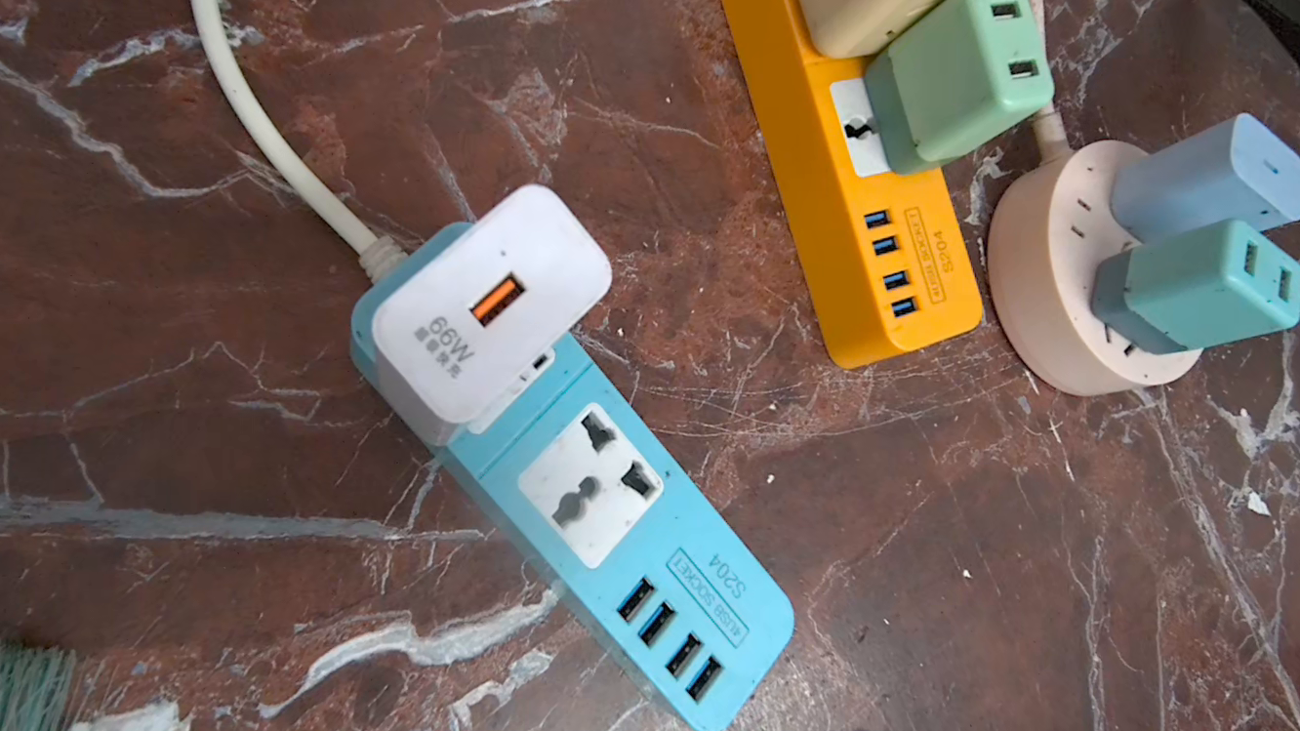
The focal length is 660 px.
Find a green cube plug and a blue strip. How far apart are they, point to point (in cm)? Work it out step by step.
Green cube plug: at (954, 75), depth ~ 21.0 cm
Blue strip: at (608, 514), depth ~ 19.3 cm
Offset in the image plane ~ 17.1 cm
Depth offset = 21.0 - 19.3 = 1.7 cm
Straight-line distance = sqrt(offset in the image plane**2 + depth offset**2) = sqrt(17.1**2 + 1.7**2) = 17.2 cm
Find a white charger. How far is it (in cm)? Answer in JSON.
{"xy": [486, 309], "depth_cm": 13.7}
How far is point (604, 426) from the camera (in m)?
0.197
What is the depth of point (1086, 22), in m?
0.333
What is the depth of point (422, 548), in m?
0.205
